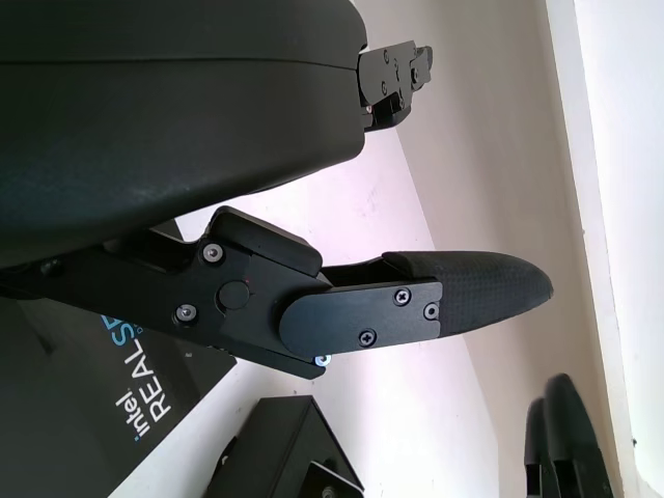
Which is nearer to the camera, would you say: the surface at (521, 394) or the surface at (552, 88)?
The surface at (552, 88) is nearer the lens.
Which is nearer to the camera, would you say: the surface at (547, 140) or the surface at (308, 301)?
The surface at (308, 301) is nearer the lens.
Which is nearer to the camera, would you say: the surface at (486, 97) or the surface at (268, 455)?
The surface at (268, 455) is nearer the lens.
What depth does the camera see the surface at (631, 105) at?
The surface at (631, 105) sits about 33.4 centimetres away.
